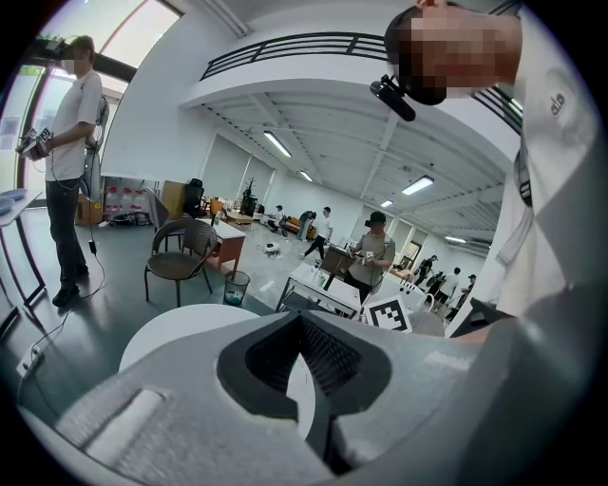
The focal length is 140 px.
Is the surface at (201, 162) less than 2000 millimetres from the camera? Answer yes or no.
No.

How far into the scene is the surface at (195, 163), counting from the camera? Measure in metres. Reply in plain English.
In camera coordinates, the surface at (195, 163) has a depth of 2.909 metres.

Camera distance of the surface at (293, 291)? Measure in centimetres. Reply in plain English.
Seen from the camera, the surface at (293, 291) lies at a depth of 167.6 centimetres.

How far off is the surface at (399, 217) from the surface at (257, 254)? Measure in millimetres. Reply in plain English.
From the surface at (257, 254) to the surface at (399, 217) it is 4835 millimetres.

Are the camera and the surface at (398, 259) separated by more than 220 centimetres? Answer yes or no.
Yes.

